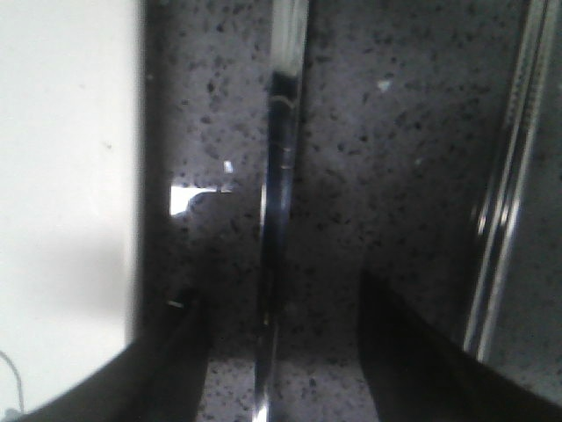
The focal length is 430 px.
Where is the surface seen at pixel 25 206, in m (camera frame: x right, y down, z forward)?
(-0.069, 0.001, 0.119)

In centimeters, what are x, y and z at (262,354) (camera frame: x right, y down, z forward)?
(-0.5, 4.6, 13.0)

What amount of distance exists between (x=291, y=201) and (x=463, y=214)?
47mm

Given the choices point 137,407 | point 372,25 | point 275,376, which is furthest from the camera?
point 275,376

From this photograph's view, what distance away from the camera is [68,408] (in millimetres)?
66

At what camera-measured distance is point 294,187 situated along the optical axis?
0.12 metres

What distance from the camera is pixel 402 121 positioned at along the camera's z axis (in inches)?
4.50

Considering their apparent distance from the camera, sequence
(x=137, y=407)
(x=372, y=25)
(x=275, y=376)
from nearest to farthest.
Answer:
(x=137, y=407), (x=372, y=25), (x=275, y=376)

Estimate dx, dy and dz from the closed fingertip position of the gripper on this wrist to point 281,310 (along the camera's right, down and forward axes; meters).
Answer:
(-0.002, 0.000, 0.010)

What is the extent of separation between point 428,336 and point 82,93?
99mm

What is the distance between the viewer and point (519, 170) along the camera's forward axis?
4.59 inches

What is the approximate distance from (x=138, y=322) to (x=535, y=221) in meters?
0.11

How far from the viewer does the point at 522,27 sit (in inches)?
4.29

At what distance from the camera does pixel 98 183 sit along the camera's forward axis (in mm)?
116

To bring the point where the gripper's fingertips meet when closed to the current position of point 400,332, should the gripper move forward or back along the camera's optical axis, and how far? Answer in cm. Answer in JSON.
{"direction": "back", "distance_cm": 3.0}

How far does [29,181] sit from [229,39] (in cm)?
6.5

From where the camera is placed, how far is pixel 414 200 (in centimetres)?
11.9

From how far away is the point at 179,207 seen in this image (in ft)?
0.39

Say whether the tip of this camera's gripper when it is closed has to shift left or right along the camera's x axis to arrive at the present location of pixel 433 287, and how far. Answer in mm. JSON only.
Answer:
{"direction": "right", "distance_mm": 41}

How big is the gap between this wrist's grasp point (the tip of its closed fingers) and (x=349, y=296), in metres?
0.02

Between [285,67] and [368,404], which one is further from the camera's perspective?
[368,404]

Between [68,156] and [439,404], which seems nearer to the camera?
[439,404]

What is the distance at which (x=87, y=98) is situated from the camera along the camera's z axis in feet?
0.37

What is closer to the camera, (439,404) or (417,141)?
(439,404)

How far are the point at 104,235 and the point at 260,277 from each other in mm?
45

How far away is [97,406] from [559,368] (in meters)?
0.13

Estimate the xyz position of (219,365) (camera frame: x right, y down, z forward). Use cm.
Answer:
(-1.8, 5.0, 13.1)
